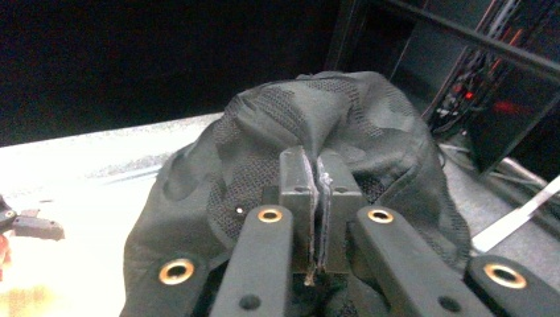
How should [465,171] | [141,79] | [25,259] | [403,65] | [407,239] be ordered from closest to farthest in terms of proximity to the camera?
1. [407,239]
2. [25,259]
3. [141,79]
4. [403,65]
5. [465,171]

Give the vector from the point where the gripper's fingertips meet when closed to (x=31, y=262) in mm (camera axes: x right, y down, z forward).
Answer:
(-320, 124, 245)

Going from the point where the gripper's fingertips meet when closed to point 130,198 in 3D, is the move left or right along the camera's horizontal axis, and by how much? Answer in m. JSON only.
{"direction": "left", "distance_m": 0.245}

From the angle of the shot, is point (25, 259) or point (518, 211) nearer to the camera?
point (25, 259)

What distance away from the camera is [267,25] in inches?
46.95

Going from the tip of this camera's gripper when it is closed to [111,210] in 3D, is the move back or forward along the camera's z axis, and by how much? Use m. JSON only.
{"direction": "forward", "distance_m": 0.319}

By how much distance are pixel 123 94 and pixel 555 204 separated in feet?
7.230

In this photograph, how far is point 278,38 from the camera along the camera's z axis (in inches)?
49.71

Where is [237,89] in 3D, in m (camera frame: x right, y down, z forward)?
(-0.200, -0.326, 1.355)

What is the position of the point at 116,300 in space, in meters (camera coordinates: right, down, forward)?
(-0.196, 0.172, 0.343)

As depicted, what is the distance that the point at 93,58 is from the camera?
0.961 m

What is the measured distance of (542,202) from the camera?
4.306 feet

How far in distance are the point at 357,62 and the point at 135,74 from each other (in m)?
1.006

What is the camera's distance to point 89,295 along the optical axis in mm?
341

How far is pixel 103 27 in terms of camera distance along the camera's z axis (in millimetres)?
912

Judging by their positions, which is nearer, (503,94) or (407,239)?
(407,239)

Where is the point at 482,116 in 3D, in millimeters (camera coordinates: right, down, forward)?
(1188, -242, 1666)

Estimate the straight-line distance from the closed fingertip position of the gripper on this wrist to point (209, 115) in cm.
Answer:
135.4

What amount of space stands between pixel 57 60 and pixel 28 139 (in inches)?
13.25

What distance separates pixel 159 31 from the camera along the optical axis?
100.6 centimetres

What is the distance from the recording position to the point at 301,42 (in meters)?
1.334

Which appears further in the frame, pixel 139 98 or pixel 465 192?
pixel 465 192

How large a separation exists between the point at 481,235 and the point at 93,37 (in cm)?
174.4

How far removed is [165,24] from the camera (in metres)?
1.004

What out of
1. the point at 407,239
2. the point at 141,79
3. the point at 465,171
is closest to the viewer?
the point at 407,239

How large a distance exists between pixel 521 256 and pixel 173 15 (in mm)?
1752

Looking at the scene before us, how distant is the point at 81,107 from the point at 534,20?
7.016 feet
